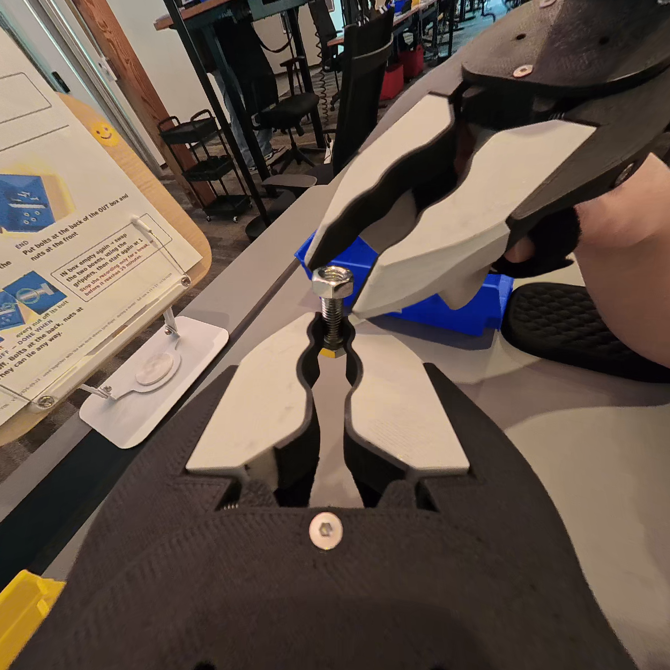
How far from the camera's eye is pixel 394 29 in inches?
134.85

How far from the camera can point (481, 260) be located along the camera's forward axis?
95 mm

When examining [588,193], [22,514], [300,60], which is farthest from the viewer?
[300,60]

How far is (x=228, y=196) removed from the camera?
2.470 metres

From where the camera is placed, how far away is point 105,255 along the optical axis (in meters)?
0.326

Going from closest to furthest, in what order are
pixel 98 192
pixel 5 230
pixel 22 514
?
pixel 5 230
pixel 98 192
pixel 22 514

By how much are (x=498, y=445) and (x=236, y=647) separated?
6.3 centimetres

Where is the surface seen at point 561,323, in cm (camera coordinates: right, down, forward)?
(28.4, -1.4, 35.2)

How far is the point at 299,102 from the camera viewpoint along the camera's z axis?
2443 mm

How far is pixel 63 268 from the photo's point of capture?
0.302 meters

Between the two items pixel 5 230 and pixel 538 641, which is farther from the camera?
pixel 5 230

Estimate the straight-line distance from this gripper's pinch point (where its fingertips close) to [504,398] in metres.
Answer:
0.283

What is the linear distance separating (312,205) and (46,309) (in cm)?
61.6

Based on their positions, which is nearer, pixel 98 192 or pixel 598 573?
pixel 598 573

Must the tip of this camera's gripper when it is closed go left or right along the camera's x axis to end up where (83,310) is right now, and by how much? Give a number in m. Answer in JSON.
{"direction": "left", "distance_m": 0.279}

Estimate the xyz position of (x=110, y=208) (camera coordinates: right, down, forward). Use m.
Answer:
(-0.263, -0.148, 0.330)

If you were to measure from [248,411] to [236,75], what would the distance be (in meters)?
3.129

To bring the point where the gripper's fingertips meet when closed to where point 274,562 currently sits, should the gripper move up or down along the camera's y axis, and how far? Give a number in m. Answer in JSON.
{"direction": "down", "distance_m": 0.046}

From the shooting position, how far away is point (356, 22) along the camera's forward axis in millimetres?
2818

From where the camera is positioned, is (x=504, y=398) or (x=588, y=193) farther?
(x=504, y=398)

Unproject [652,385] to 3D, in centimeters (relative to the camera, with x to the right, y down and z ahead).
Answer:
(34.3, 5.5, 30.3)

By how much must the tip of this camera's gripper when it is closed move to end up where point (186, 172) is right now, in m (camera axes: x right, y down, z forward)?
(-1.199, -1.306, 2.132)

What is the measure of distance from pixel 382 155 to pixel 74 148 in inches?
14.77

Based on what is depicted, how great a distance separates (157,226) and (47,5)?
4653 mm

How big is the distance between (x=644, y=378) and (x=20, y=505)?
77.5 cm

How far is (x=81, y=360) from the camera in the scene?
1.005 ft

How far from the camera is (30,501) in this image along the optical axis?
14.62 inches
